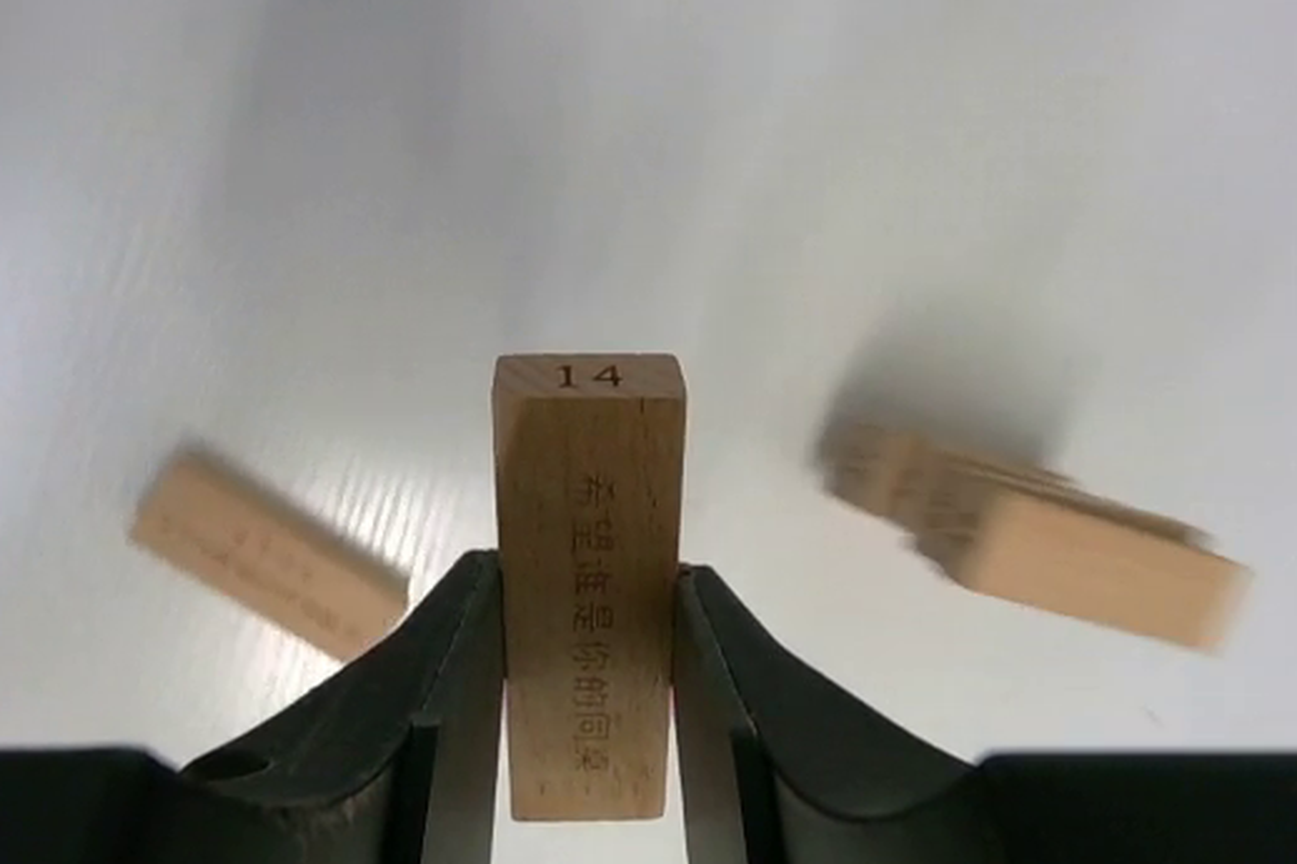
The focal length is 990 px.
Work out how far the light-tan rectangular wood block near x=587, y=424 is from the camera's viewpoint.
12.3 centimetres.

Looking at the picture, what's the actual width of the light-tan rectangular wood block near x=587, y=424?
2.3 centimetres.

